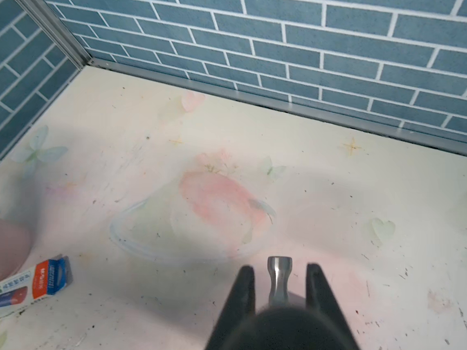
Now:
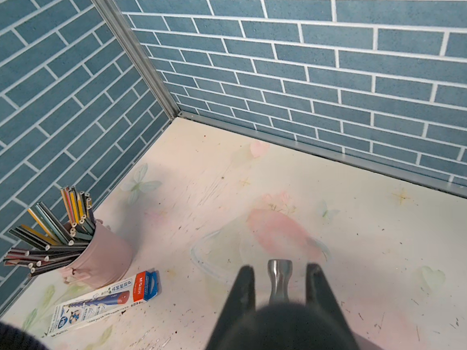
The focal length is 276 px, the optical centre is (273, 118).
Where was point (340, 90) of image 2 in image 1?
[284, 25]
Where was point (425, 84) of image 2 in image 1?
[383, 14]
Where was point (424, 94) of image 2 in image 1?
[382, 27]
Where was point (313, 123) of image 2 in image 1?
[254, 68]
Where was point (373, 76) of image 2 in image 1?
[324, 4]
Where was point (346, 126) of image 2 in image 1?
[293, 70]
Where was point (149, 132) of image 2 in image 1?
[50, 86]
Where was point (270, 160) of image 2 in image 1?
[206, 113]
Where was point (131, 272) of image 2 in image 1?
[30, 263]
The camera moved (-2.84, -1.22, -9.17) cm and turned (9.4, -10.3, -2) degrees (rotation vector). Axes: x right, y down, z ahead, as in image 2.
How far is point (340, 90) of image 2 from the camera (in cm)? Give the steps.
Match in image 1: (284, 25)
Lens distortion: small, but non-square pixels can throw off triangulation
Estimated depth ≈ 52.5 cm
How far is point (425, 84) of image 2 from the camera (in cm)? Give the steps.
Match in image 1: (383, 14)
Lens distortion: small, but non-square pixels can throw off triangulation
Estimated depth ≈ 43.4 cm
